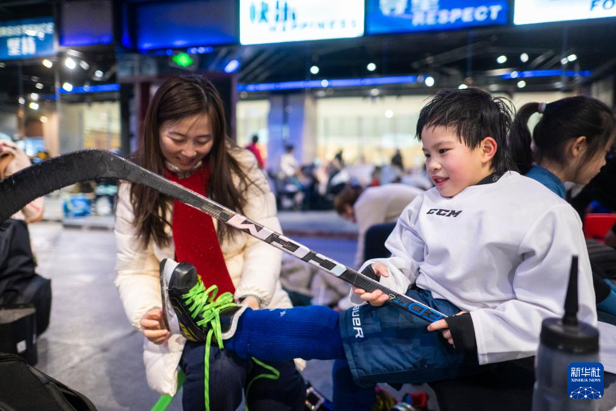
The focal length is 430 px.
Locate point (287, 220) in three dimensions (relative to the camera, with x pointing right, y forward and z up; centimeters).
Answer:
(-33, 694, -24)

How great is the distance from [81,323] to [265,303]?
164cm

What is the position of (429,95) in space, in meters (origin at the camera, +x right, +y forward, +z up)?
(0.37, 1.28, 0.33)

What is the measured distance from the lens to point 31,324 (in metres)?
1.81

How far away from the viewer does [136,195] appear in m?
1.32

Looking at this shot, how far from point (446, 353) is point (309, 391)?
0.59 metres

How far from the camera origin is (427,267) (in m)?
1.11

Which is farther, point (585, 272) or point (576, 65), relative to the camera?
point (576, 65)

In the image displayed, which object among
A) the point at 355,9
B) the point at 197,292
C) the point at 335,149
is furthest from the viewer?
the point at 335,149

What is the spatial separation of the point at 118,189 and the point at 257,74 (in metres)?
7.38

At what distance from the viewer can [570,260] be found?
86 cm

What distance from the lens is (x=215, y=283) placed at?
51.9 inches

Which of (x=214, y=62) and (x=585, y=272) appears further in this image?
(x=214, y=62)

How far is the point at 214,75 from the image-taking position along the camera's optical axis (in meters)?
4.31

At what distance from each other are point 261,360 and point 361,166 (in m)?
8.51

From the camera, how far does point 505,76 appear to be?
5.84 metres

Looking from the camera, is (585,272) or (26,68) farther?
(26,68)

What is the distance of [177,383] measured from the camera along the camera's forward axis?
1.20 m

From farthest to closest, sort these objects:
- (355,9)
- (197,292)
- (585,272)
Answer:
(355,9) → (197,292) → (585,272)

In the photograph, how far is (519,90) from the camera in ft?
17.6

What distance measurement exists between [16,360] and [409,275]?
0.94 metres

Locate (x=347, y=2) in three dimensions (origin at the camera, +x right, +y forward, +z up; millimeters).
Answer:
(333, 3574, 1700)

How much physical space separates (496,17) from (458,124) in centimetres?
285
